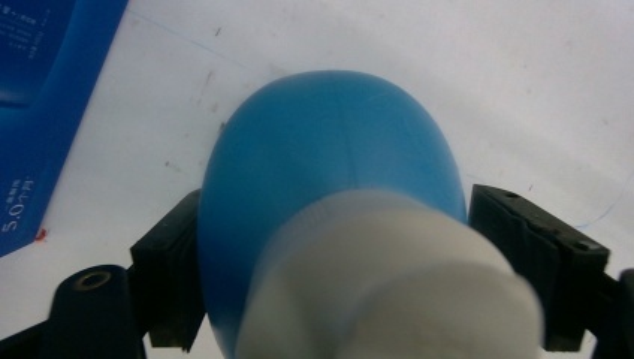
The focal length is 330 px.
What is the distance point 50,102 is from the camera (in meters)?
0.160

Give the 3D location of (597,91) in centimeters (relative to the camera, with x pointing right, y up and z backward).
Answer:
(20.7, 6.5, -23.8)

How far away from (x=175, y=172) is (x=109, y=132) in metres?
0.046

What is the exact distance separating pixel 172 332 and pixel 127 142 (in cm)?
16.6

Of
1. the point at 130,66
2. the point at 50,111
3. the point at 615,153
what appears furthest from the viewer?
the point at 615,153

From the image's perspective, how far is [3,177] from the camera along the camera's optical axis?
0.503 ft

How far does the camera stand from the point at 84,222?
8.16 inches

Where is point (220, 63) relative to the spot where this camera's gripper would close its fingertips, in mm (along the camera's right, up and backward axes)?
(-70, 80, -88)

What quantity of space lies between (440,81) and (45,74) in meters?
0.223

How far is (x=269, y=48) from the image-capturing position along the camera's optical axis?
0.204 meters

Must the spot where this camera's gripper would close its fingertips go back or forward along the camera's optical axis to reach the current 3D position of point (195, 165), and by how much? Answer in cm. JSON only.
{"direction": "forward", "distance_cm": 9.7}

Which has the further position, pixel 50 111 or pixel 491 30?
pixel 491 30

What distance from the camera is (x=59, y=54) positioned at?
0.150 meters

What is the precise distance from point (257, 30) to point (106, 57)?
0.091 metres

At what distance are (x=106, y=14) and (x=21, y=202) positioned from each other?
0.111m

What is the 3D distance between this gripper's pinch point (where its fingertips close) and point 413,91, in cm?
13.8

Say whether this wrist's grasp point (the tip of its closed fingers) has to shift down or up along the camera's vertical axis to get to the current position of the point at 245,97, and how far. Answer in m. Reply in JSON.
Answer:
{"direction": "up", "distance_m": 0.060}

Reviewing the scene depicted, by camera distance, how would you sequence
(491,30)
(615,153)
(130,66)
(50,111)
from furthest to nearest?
(615,153)
(491,30)
(130,66)
(50,111)

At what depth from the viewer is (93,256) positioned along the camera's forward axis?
0.695 feet

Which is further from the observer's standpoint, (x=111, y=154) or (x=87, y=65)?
(x=111, y=154)

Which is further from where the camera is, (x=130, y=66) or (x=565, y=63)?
(x=565, y=63)

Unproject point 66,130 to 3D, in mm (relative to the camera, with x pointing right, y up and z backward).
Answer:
(-143, 28, -184)

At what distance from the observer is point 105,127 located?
0.652 feet

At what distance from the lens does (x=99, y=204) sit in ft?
0.678

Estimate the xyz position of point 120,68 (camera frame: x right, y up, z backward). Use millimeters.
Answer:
(-119, 67, -194)

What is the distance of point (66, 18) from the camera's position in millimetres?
145

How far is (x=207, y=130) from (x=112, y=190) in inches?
2.81
